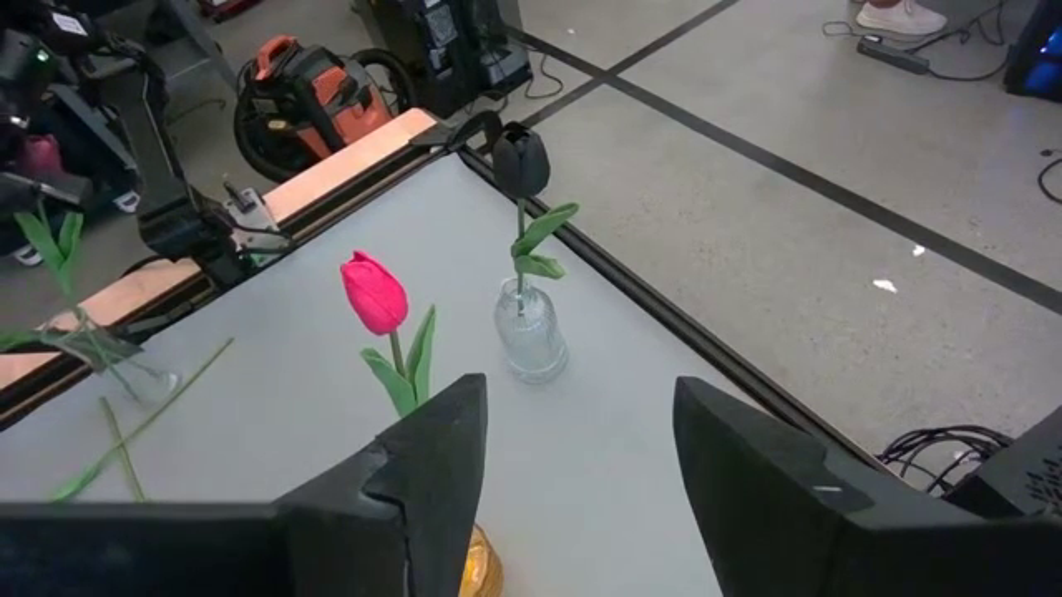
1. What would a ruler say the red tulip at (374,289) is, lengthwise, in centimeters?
4.4 cm
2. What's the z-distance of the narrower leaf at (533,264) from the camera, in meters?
0.402 m
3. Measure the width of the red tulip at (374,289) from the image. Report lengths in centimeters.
2.6 cm
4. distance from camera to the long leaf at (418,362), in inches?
12.3 in
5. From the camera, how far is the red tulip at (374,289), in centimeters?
27.8 cm
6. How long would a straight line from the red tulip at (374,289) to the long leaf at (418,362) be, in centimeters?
5.6 cm
